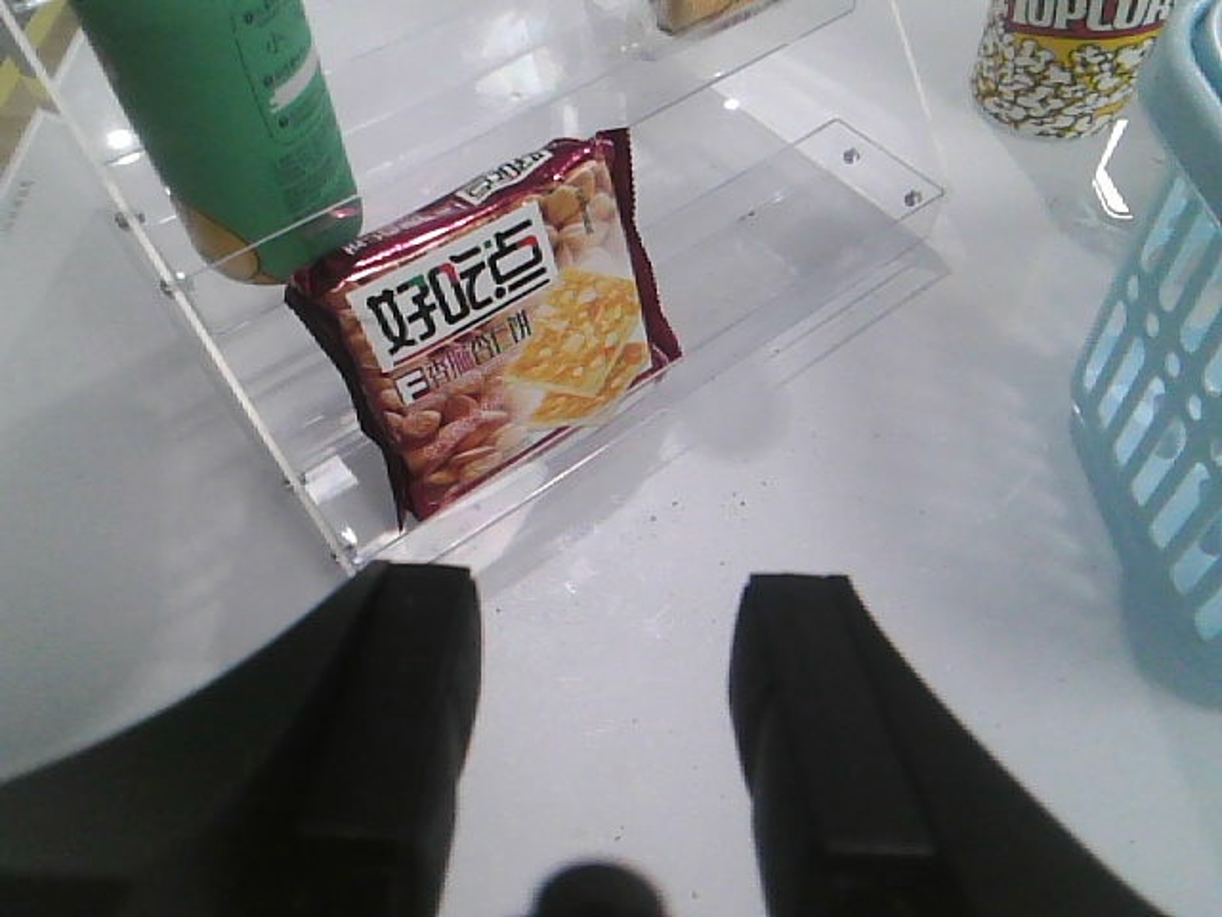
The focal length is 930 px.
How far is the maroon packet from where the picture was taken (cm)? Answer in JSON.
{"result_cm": 36.4}
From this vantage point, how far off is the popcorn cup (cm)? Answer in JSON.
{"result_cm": 51.0}
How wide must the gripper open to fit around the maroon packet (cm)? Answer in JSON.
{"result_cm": 13.4}
